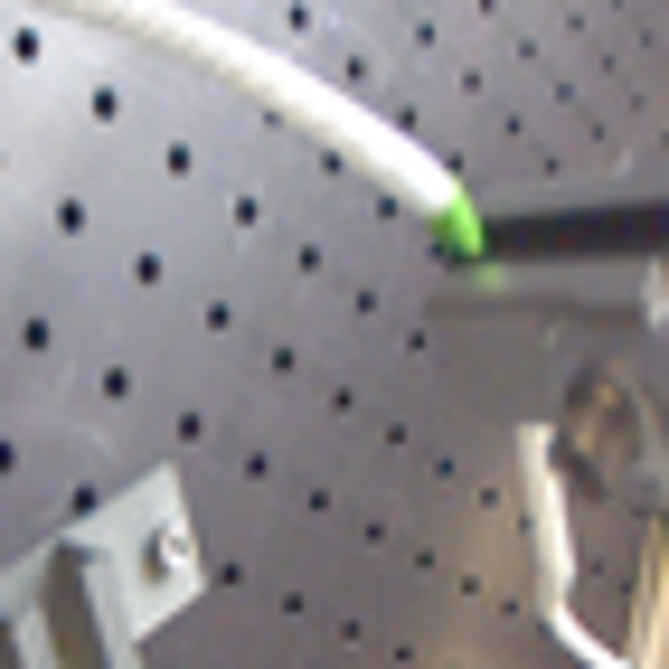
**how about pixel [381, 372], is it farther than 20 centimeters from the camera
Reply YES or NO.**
YES.

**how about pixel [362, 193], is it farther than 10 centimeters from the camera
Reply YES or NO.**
YES.

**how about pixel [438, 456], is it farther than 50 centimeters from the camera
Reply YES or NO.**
NO.

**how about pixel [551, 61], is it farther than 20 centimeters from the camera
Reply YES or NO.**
YES.

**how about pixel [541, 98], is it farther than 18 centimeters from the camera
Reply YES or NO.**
YES.

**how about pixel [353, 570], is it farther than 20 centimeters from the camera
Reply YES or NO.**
YES.

